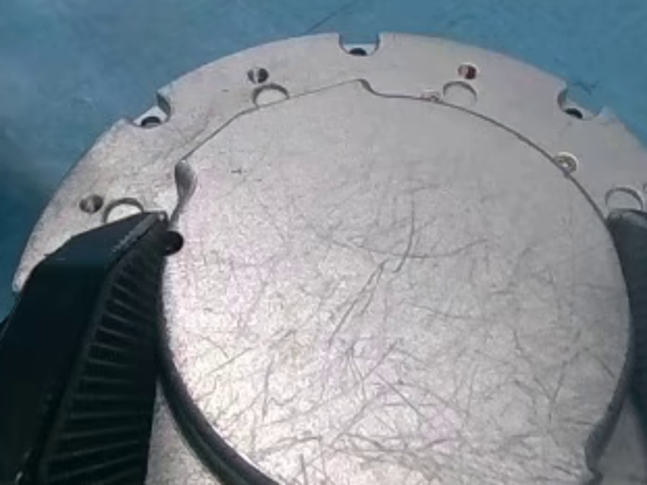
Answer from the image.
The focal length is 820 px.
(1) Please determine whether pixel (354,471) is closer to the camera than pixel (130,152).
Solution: Yes.
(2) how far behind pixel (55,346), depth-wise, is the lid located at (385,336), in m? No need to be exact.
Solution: 0.02 m.
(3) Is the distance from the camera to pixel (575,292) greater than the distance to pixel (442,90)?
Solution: No.
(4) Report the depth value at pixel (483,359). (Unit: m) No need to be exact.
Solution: 0.09 m.
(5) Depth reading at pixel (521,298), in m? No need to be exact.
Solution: 0.10 m.
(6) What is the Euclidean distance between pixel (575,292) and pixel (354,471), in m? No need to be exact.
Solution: 0.03 m.
